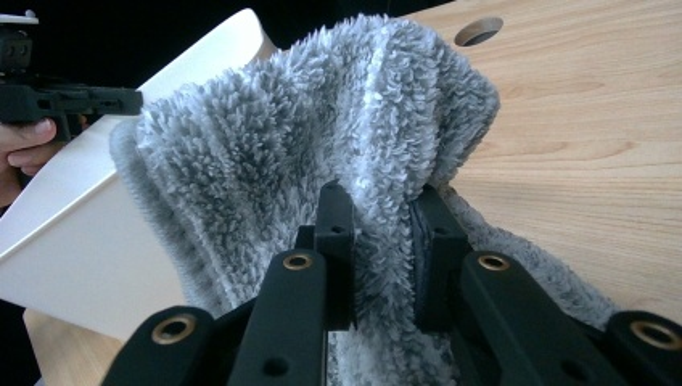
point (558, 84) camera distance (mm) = 266
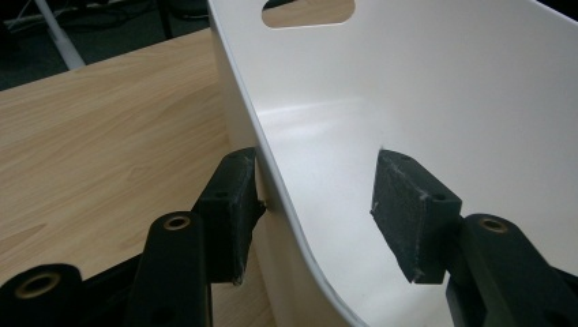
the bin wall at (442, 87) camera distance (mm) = 255
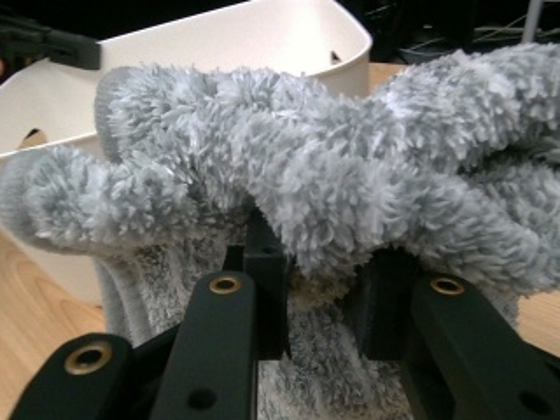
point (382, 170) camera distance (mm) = 70
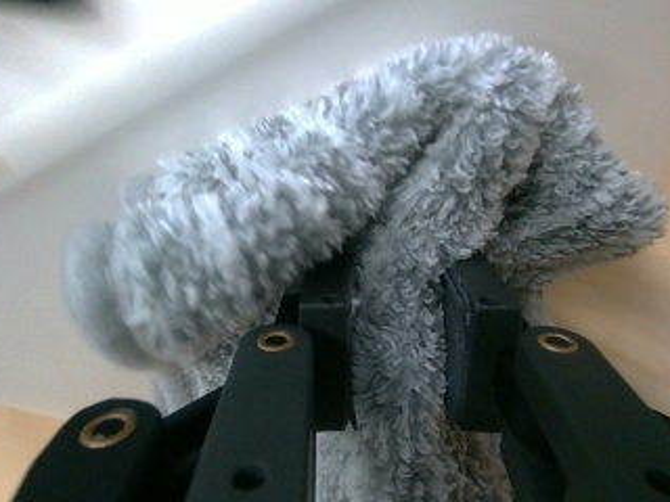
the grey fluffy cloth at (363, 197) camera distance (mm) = 85
